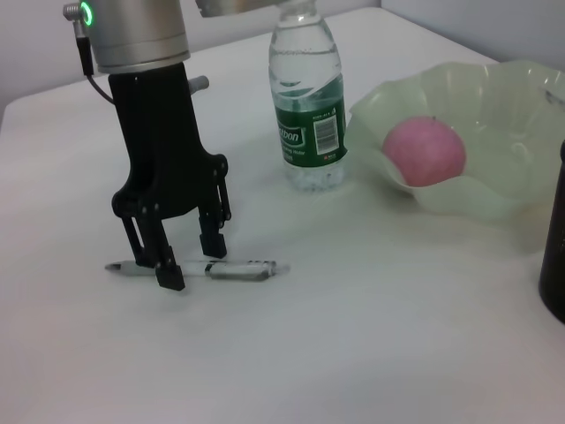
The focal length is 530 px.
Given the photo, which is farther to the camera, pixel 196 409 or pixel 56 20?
pixel 56 20

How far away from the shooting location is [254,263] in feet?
1.323

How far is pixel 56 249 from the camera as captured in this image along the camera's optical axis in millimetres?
467

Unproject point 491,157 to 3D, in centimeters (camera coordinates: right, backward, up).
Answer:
(18.0, -47.8, 5.0)

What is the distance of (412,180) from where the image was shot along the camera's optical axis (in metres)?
0.427

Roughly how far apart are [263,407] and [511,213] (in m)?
0.237

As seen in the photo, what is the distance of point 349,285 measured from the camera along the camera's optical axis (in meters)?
0.381

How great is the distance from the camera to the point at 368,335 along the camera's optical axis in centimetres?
34.3

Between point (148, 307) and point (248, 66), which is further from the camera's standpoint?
point (248, 66)

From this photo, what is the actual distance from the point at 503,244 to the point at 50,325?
33.5 centimetres

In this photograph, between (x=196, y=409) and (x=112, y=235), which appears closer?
(x=196, y=409)

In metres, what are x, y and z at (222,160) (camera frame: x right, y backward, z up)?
(-0.047, -0.381, 0.038)

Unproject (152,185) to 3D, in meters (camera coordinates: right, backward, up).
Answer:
(-0.086, -0.337, 0.018)

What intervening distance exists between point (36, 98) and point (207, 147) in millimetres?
340

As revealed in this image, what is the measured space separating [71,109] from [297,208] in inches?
16.32

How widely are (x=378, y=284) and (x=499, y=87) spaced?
0.808ft

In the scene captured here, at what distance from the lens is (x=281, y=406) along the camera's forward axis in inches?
12.22

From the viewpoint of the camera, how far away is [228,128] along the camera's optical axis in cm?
60.8

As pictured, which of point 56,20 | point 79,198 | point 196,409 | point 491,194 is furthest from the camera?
point 56,20

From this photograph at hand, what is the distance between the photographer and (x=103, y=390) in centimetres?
33.8

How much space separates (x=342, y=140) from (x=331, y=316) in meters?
0.165

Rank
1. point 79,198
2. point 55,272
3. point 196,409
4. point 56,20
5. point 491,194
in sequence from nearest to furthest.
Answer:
point 196,409 < point 491,194 < point 55,272 < point 79,198 < point 56,20

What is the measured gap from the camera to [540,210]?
0.417 metres
